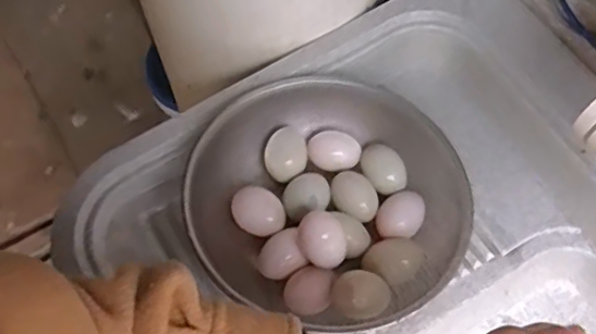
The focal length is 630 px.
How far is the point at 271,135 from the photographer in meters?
0.68

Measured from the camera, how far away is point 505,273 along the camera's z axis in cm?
66.2

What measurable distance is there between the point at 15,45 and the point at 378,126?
1.28 m

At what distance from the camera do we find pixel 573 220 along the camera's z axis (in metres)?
0.68

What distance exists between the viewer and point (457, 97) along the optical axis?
0.74 meters

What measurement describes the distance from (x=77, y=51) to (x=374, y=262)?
127.7 centimetres

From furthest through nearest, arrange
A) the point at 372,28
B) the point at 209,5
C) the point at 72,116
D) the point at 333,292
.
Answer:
the point at 72,116 → the point at 372,28 → the point at 209,5 → the point at 333,292

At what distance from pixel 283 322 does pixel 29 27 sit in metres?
1.54

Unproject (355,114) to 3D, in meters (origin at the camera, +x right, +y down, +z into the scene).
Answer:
(0.065, -0.058, 0.694)

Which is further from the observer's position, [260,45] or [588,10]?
[260,45]

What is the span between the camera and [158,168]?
0.67 metres

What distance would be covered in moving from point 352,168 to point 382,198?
47 millimetres

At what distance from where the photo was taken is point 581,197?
672mm

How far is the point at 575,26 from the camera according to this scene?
64.1 centimetres

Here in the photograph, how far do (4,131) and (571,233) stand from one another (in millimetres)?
1372

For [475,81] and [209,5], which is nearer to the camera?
[209,5]

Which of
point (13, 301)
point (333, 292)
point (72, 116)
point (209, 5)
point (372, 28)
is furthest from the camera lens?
point (72, 116)

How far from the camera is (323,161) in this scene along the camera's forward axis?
2.223 feet

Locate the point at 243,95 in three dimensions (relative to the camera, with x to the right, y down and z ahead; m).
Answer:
(-0.056, -0.075, 0.663)

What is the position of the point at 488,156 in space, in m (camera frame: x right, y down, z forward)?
(0.223, -0.013, 0.721)

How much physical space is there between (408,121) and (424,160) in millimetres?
47

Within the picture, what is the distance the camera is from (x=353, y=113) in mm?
694

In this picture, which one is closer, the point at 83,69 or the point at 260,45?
the point at 260,45
